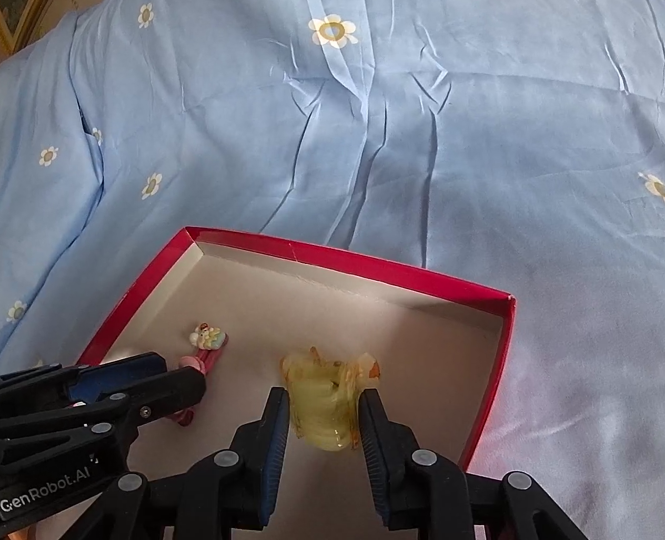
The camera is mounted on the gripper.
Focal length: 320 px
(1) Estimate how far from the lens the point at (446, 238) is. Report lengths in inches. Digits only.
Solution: 7.2
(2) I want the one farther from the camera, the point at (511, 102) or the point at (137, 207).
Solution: point at (137, 207)
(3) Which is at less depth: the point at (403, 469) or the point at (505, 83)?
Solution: point at (403, 469)
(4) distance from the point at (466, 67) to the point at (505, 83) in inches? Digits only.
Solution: 1.5
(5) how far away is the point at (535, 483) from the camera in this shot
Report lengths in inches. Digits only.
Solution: 2.3
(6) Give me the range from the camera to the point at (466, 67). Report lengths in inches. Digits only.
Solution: 9.6
